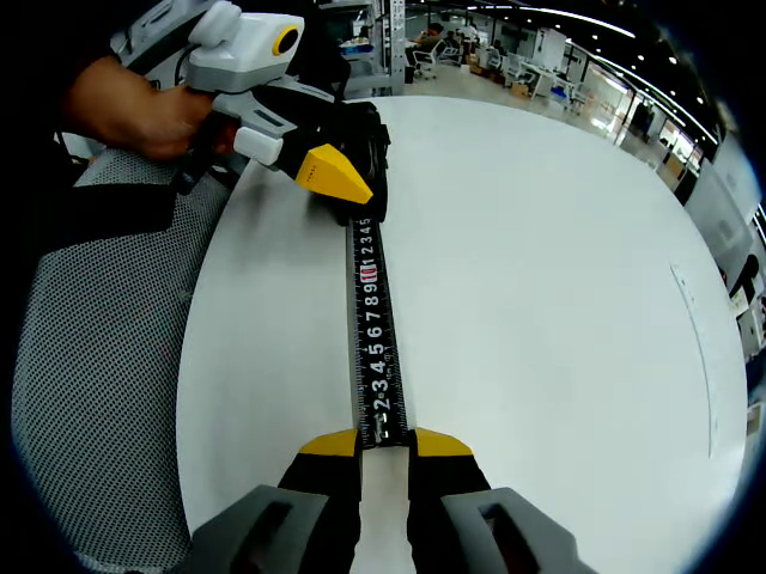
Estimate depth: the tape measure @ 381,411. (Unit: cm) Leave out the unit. 11.1
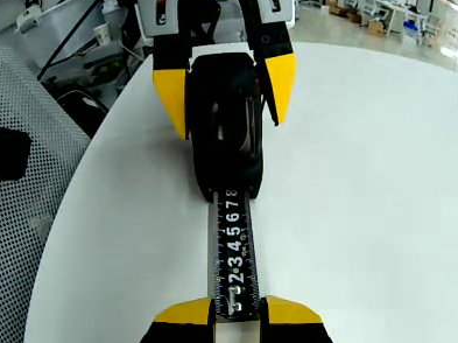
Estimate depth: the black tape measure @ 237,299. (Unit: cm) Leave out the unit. 11.3
